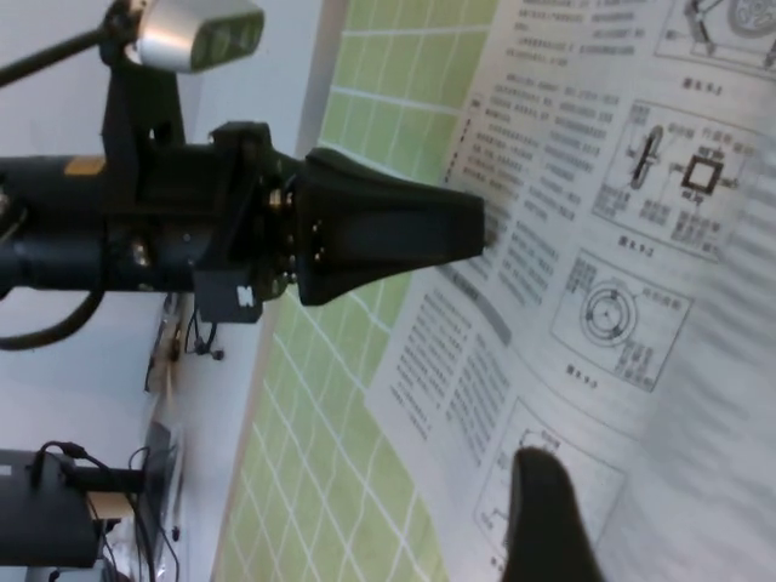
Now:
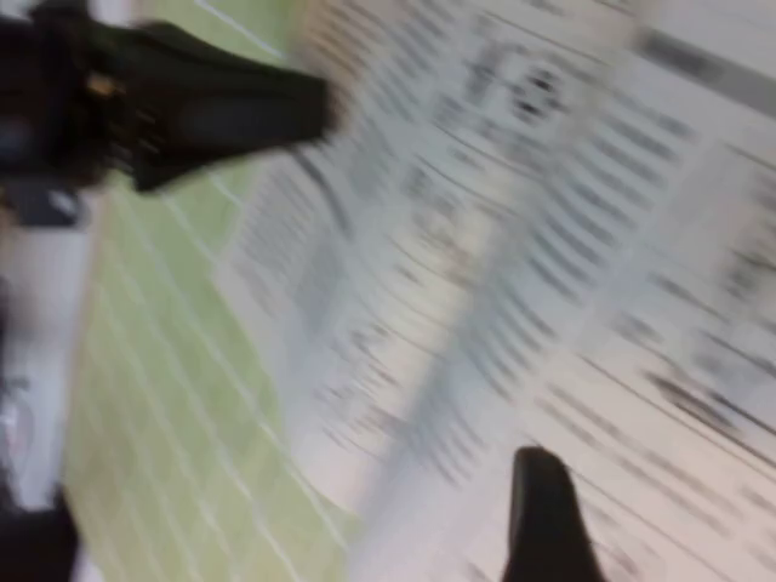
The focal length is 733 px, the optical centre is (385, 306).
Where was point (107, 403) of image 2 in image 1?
[259, 549]
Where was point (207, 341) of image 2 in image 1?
[360, 475]
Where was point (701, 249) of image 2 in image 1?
out of view
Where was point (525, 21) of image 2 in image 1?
[688, 101]
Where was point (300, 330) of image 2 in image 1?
[457, 448]
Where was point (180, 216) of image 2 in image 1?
[333, 352]
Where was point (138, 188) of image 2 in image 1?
[304, 301]
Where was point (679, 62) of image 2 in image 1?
out of view
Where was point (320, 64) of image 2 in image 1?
[471, 186]
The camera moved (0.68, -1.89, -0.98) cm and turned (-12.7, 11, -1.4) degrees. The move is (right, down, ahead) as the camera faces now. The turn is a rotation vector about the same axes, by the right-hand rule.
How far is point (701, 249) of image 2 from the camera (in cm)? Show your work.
Same point in image 1: out of view, so can't triangulate
Depth ≈ 15.7 cm
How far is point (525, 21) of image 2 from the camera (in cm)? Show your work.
Same point in image 1: (688, 101)
Lens distortion: small
Without the rotation = (688, 101) rotated by (12.7, -11, 1.4) degrees = (559, -64)
Parallax in y = -64 − 21 = -85 px
Pixels from centre = -64 − 306 = -370 px
Depth = (focal length × move down − pixels from centre × move ahead) ÷ parallax = (733 × (-1.89) − (-370) × (-0.98)) ÷ (-85) = (-1385.37 − 362.6) ÷ (-85) = -1747.97 ÷ (-85) = 20.6 cm
